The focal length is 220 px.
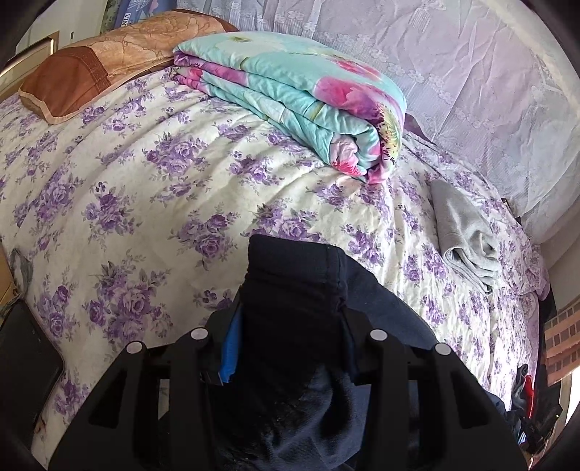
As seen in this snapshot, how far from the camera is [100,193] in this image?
15.2 cm

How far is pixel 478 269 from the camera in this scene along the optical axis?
1.055 ft

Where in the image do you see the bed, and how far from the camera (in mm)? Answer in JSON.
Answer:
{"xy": [145, 203], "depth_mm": 173}

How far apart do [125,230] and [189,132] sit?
0.482 feet

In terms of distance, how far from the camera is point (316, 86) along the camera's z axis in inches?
9.97

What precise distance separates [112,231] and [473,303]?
551mm

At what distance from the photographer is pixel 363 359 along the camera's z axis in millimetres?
67

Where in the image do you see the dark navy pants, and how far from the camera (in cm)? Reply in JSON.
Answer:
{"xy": [294, 326], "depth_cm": 9.9}

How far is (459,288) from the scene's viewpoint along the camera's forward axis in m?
0.308

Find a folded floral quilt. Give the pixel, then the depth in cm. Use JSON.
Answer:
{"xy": [297, 98], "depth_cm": 27.6}

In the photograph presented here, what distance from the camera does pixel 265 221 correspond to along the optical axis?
21.4cm

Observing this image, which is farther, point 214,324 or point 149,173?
point 149,173

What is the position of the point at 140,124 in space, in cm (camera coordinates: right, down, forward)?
(-18.8, -14.5, 21.1)

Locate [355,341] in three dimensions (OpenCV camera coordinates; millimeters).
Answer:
(26, 40, 77)

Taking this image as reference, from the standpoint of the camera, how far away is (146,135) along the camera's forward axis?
20.2cm

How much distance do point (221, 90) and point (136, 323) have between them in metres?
0.350

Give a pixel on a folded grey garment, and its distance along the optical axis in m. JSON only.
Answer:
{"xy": [464, 236], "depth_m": 0.340}

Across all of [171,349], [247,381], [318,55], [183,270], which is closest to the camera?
[171,349]

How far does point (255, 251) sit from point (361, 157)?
0.820 ft

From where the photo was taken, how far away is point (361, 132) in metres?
0.272

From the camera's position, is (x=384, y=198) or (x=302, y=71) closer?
(x=302, y=71)
